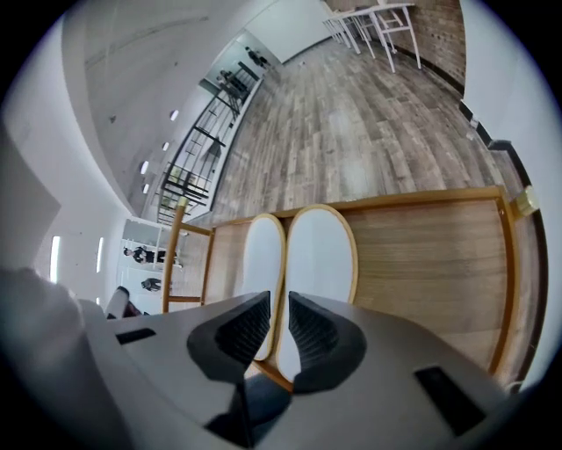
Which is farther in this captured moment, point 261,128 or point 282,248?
point 261,128

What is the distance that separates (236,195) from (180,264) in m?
3.01

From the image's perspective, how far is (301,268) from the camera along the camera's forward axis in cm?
19.2

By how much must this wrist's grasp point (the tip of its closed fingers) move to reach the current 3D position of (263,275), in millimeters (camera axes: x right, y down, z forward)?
(-22, 32, 127)

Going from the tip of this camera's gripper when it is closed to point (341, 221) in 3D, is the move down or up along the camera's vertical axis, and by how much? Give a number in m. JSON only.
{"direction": "up", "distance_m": 0.063}

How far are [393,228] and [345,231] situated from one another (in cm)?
5.9

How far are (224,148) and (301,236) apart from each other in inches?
138.77

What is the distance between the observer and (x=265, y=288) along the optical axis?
0.738ft

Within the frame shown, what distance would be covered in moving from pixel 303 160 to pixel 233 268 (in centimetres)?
119.8

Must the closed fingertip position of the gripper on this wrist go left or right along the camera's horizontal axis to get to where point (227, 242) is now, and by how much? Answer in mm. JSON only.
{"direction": "left", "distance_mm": 140}

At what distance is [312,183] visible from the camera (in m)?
1.06

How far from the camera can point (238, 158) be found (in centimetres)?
224.1

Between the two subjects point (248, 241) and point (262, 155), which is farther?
point (262, 155)

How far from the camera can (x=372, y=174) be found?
0.75 metres

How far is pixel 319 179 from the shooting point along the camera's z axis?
40.04 inches

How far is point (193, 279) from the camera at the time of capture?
7.591 feet

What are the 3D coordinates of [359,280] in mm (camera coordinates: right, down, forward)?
(96, 63, 141)

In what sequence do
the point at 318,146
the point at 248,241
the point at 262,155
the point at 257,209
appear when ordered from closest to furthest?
the point at 248,241, the point at 318,146, the point at 257,209, the point at 262,155

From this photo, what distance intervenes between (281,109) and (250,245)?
8.200 ft

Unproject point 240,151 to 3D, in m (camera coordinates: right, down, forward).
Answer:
(-0.763, -1.485, 2.296)

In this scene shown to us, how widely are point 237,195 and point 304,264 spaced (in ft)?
6.08

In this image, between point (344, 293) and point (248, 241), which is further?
point (248, 241)

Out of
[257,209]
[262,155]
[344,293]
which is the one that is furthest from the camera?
[262,155]

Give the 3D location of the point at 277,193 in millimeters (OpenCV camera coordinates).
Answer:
(-19, -347, 1294)

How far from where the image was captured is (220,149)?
9.413 feet

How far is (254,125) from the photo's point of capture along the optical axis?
7.451 ft

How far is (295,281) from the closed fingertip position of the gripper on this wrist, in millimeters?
96
